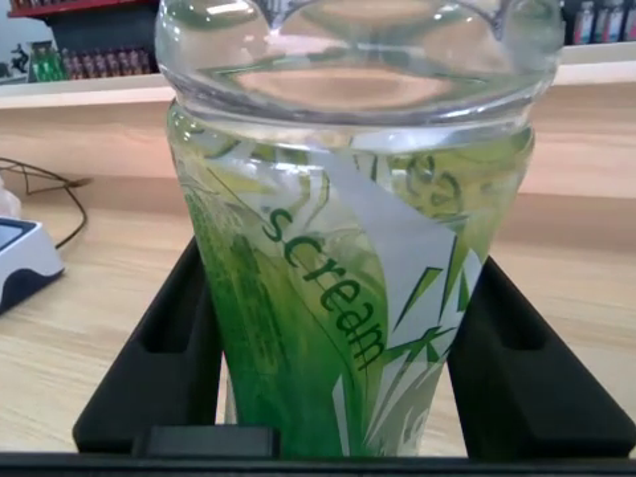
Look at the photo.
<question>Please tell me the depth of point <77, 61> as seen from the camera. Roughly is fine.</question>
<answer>about 223 centimetres</answer>
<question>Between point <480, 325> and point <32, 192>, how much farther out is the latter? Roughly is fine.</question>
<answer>about 70 centimetres</answer>
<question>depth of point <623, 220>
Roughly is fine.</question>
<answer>about 50 centimetres</answer>
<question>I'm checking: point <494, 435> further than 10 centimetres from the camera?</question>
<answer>no</answer>
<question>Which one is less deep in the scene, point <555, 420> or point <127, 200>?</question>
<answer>point <555, 420></answer>
